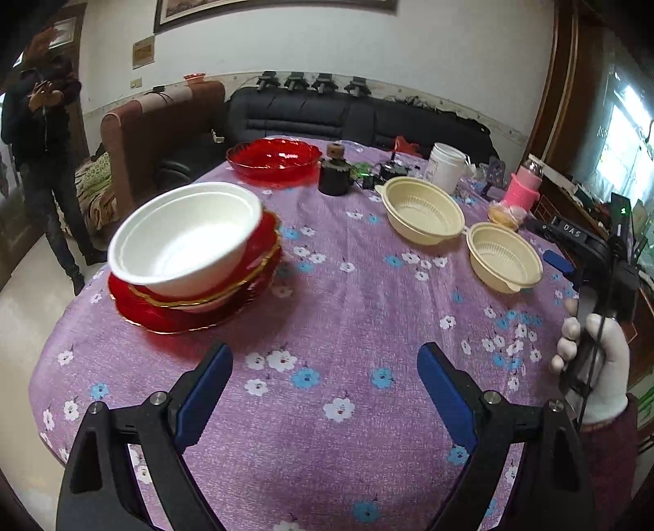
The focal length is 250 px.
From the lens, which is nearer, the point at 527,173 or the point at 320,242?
the point at 320,242

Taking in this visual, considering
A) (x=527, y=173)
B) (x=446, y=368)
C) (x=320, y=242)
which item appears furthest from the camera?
(x=527, y=173)

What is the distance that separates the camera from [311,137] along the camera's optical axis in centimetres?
136.4

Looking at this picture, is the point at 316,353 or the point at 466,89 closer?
the point at 316,353

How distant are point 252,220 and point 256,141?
44.9 cm

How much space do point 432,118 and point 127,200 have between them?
6.068 ft

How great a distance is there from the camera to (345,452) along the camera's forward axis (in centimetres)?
16.6

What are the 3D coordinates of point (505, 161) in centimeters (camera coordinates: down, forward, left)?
(-88.0, 142.6, -138.7)

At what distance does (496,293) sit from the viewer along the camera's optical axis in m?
0.320

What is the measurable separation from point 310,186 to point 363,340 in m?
0.329

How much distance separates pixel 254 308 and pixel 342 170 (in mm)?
293

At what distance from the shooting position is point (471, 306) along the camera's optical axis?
29.7 cm

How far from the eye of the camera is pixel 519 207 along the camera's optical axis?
44.9 cm

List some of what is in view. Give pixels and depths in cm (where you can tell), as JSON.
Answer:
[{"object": "white bowl", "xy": [184, 241], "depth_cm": 24.1}, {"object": "black jar", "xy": [335, 175], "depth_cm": 42.8}, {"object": "white tub", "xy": [445, 167], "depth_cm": 48.7}, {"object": "purple flowered tablecloth", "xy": [347, 326], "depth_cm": 25.9}, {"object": "person", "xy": [41, 163]}, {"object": "red glass bowl", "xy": [274, 157]}]

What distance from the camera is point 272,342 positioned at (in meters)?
0.236

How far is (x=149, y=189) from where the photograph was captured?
111.0 centimetres

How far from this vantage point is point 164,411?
61mm

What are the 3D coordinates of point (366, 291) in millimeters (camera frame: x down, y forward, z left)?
(19, 297, -49)
